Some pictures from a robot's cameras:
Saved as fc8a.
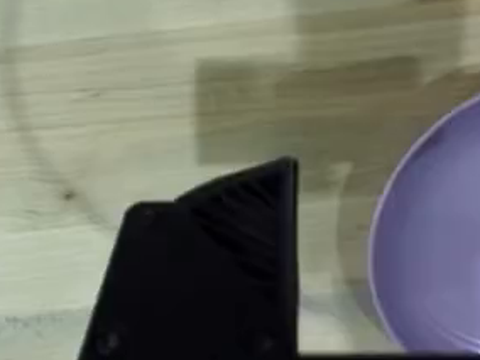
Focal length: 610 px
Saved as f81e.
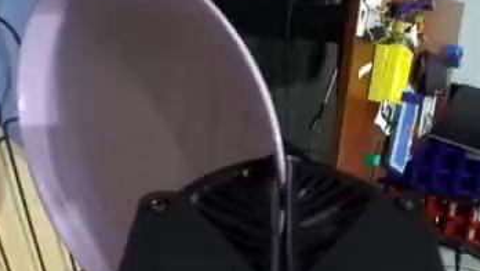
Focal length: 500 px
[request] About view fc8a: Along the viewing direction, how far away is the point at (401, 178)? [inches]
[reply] 10.8 in
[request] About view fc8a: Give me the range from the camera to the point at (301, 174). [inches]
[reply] 11.6 in
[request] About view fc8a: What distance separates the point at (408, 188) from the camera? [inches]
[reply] 11.1 in
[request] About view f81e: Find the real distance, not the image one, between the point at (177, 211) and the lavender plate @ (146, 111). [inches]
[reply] 3.5 in
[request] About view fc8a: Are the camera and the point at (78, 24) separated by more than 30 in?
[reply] no
